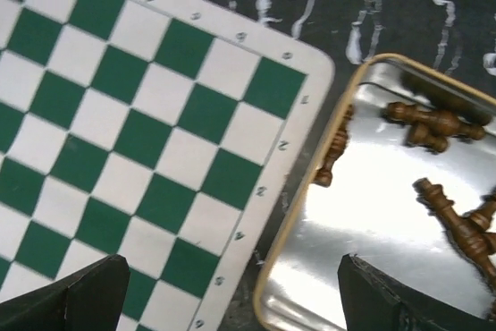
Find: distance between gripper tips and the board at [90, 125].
204 mm.

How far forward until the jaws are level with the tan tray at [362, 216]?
97 mm.

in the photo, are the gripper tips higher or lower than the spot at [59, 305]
Higher.

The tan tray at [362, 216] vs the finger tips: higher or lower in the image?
Higher.

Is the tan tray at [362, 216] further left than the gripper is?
No.

